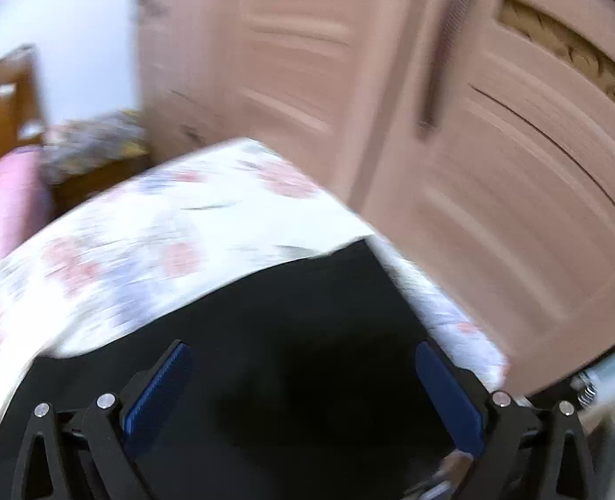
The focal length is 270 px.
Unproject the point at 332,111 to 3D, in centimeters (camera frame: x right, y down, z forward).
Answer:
(3.6, -20.2, 35.9)

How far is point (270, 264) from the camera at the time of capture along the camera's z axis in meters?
0.310

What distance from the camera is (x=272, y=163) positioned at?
447 mm

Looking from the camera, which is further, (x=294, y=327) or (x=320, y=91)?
(x=320, y=91)

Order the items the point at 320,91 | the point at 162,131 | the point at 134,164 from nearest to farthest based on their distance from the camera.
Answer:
the point at 320,91, the point at 162,131, the point at 134,164

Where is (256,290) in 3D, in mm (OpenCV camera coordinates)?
(-50, 40, 262)

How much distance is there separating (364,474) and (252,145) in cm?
51.6

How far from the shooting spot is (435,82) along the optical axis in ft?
0.764

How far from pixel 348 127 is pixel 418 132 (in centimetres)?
10.8

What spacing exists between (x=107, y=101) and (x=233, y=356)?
67.91 inches

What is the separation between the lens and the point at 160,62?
2.368ft

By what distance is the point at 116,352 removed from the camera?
189 mm

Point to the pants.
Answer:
(289, 330)

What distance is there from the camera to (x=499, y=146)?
215 millimetres

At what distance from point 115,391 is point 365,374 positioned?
8.85 inches

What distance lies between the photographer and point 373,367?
224 millimetres

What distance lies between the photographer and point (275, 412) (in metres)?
0.192

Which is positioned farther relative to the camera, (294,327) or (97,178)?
(97,178)
